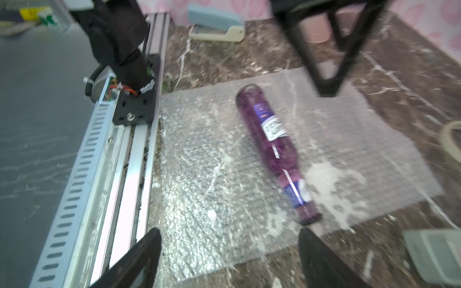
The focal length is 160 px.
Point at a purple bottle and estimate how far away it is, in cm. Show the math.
Location: (272, 141)
Opposite edges: (242, 87), (315, 221)
Size in pixels = sqrt((315 - 242)^2 + (221 - 87)^2) = 153 px
True size: about 21.2 cm
Distance from the camera = focal length * true size / size in pixels = 160 * 21.2 / 153 = 22.2 cm
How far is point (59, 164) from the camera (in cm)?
26.7
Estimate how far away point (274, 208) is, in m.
0.23
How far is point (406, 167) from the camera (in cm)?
25.7
